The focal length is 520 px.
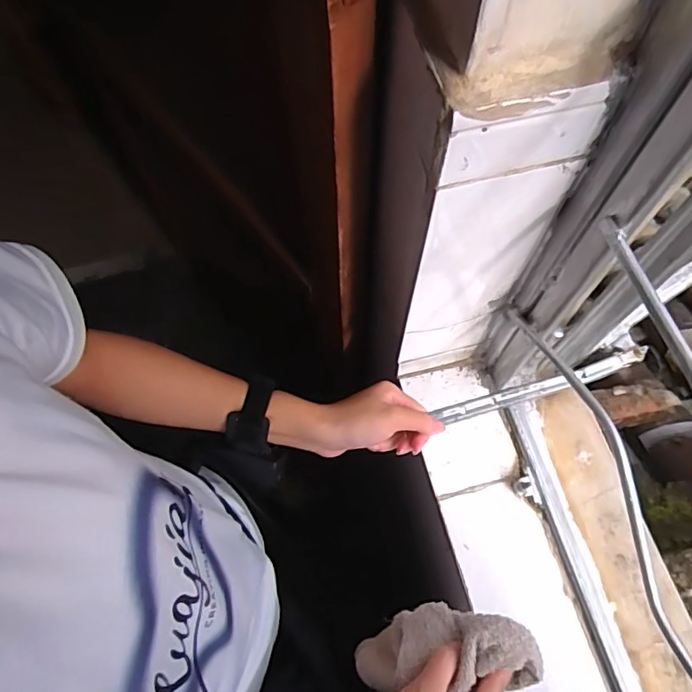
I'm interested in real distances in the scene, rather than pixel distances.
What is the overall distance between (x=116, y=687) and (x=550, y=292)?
0.389 metres

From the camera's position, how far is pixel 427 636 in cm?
39.9

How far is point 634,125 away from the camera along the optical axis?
0.971ft

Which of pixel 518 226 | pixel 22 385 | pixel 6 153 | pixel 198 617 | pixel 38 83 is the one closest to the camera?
pixel 22 385

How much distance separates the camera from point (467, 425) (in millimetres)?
580

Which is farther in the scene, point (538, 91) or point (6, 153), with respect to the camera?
point (6, 153)

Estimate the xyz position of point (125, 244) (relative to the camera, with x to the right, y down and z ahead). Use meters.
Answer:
(-0.749, -0.345, 1.776)

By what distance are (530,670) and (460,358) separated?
1.050 ft

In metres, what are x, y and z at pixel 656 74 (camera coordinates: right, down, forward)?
(0.161, -0.141, 0.271)

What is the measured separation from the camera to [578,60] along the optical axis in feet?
0.887

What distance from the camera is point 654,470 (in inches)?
56.14

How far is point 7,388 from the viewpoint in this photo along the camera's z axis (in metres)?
0.238

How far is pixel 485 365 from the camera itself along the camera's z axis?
0.608m

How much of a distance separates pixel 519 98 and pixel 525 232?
0.134 metres

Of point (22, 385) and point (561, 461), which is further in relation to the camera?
point (561, 461)

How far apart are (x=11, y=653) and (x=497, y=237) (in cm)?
35.8

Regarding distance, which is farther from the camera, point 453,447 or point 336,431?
point 453,447

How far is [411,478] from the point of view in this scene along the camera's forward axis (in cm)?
57.1

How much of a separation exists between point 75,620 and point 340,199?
33.3 cm

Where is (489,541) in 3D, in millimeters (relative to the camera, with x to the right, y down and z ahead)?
(147, 201, 538)

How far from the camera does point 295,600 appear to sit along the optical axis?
54.2cm

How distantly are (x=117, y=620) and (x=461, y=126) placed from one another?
0.963 ft

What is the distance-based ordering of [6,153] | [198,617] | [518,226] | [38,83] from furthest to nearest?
[6,153] > [38,83] > [518,226] > [198,617]
